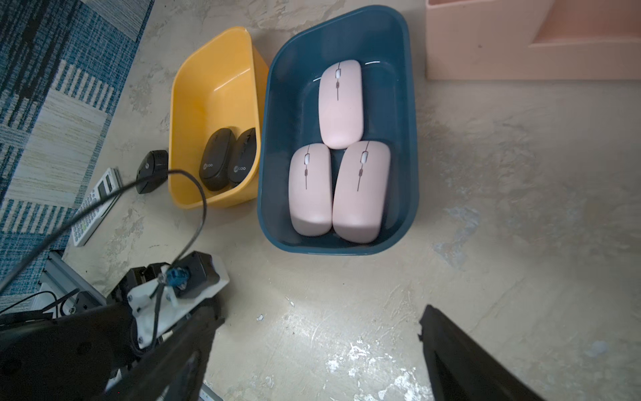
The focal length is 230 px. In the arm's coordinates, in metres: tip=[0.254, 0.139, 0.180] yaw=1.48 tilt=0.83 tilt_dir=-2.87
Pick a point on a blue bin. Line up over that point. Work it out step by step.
Blue bin: pixel (366, 35)
Spot straight below the gripper: (373, 294)
Error right in the image: about 0.018 m (measured in the arm's xy plane; from this camera angle, the point appears left of the landing spot)
Error up in the image: about 0.269 m
Image right, in the arm's axes = (cos(yaw), sin(yaw)) = (cos(1.48), sin(1.48)) = (0.091, 0.996)
Image up, in the arm's axes = (-sin(yaw), cos(yaw)) = (-0.996, 0.091)
Move = error right * image right + error up * image up = 0.018 * (0.091, 0.996) + 0.269 * (-0.996, 0.091) = (-0.266, 0.042) m
Goal = tip + move = (0.254, 0.139) + (-0.266, 0.042) = (-0.012, 0.181) m
Length of the move = sqrt((-0.266)^2 + 0.042^2) = 0.269 m
Lined up already (within 0.02 m)? 0.269 >= 0.02, so no
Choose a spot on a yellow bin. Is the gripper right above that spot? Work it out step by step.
Yellow bin: pixel (219, 88)
Spot straight below the gripper: (373, 294)
Error right in the image: about -0.256 m
Error up in the image: about 0.323 m
Image right, in the arm's axes = (cos(yaw), sin(yaw)) = (cos(1.48), sin(1.48)) = (0.091, 0.996)
Image up, in the arm's axes = (-sin(yaw), cos(yaw)) = (-0.996, 0.091)
Move = error right * image right + error up * image up = -0.256 * (0.091, 0.996) + 0.323 * (-0.996, 0.091) = (-0.345, -0.226) m
Goal = tip + move = (0.254, 0.139) + (-0.345, -0.226) = (-0.091, -0.087) m
Length of the move = sqrt((-0.345)^2 + (-0.226)^2) = 0.412 m
Lined up (within 0.02 m)? 0.412 >= 0.02, so no
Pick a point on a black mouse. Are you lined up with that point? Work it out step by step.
Black mouse: pixel (217, 153)
Spot straight below the gripper: (373, 294)
Error right in the image: about -0.225 m
Error up in the image: about 0.186 m
Image right, in the arm's axes = (cos(yaw), sin(yaw)) = (cos(1.48), sin(1.48)) = (0.091, 0.996)
Image up, in the arm's axes = (-sin(yaw), cos(yaw)) = (-0.996, 0.091)
Move = error right * image right + error up * image up = -0.225 * (0.091, 0.996) + 0.186 * (-0.996, 0.091) = (-0.206, -0.207) m
Goal = tip + move = (0.254, 0.139) + (-0.206, -0.207) = (0.048, -0.068) m
Length of the move = sqrt((-0.206)^2 + (-0.207)^2) = 0.292 m
Lined up (within 0.02 m)? 0.292 >= 0.02, so no
